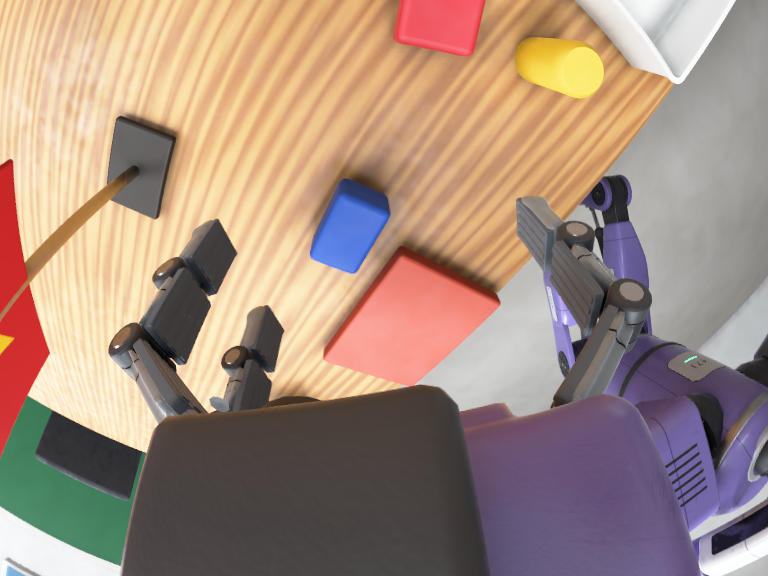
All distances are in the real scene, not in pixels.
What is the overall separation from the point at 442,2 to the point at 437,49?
0.04m

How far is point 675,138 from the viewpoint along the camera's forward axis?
1040mm

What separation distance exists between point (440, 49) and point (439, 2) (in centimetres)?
4.5

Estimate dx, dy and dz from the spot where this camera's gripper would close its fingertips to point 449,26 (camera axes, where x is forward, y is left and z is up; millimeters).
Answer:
(76, -58, 206)

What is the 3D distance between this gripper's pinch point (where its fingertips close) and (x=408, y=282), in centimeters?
29.1

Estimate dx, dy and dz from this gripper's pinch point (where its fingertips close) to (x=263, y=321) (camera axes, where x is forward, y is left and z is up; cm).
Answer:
(0.9, 5.8, -3.5)

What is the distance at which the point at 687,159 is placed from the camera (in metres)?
1.10

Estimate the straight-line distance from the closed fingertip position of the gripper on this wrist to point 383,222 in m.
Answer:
0.21

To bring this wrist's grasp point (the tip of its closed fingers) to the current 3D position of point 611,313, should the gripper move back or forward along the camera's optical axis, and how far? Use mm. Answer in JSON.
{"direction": "back", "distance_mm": 71}

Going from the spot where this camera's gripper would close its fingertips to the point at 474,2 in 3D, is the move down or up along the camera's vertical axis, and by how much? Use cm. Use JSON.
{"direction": "up", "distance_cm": 22.7}

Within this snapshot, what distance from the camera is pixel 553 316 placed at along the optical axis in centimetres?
79.4

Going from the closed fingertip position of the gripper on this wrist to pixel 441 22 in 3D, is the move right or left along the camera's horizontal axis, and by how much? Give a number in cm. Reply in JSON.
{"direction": "right", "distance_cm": 5.1}

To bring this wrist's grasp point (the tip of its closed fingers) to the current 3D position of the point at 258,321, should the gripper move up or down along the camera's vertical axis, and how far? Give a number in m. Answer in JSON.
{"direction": "down", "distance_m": 0.035}

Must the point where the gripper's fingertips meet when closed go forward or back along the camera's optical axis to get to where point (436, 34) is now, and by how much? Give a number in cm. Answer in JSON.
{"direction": "forward", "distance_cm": 8.1}

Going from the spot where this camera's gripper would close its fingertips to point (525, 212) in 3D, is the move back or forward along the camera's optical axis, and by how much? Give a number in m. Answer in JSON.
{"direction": "back", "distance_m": 0.021}

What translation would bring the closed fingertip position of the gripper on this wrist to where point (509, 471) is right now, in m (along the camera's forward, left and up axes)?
(-0.117, -0.017, -0.041)

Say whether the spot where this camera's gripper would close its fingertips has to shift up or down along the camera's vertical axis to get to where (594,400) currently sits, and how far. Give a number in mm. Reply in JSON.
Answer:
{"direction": "down", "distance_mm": 35}

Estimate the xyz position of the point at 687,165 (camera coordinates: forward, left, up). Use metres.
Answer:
(1.121, -1.487, 0.600)

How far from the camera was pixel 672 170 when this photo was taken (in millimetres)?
1146

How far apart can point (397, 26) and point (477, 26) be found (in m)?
0.07
